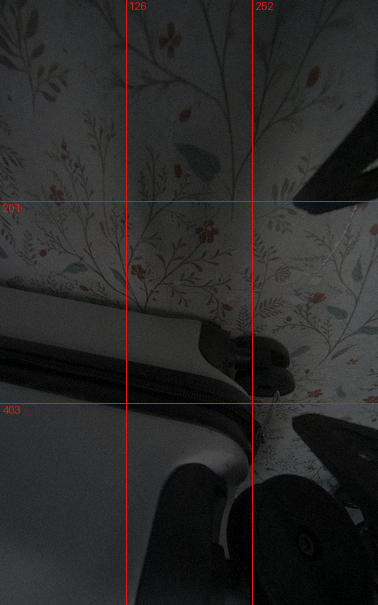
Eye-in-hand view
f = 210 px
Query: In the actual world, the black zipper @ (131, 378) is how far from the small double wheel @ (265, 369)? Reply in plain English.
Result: About 0.125 m, straight-line.
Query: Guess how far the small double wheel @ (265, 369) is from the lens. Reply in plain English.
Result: Its depth is about 0.209 m.
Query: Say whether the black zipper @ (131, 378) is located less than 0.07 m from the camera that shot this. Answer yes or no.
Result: no
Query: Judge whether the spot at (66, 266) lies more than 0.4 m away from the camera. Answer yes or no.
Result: no
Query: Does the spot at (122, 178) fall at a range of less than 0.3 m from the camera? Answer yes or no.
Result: yes
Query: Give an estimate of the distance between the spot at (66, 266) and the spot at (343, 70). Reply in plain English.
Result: The distance is about 0.245 m.
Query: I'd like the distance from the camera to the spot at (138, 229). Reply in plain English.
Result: Maybe 0.190 m.
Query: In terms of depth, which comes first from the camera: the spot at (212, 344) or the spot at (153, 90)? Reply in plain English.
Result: The spot at (153, 90), it seems.
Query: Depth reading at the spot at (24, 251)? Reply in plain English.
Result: It's 0.224 m away.
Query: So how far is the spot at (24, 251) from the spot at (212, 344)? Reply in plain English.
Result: roughly 0.209 m
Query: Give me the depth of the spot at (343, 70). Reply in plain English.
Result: 0.118 m or so.
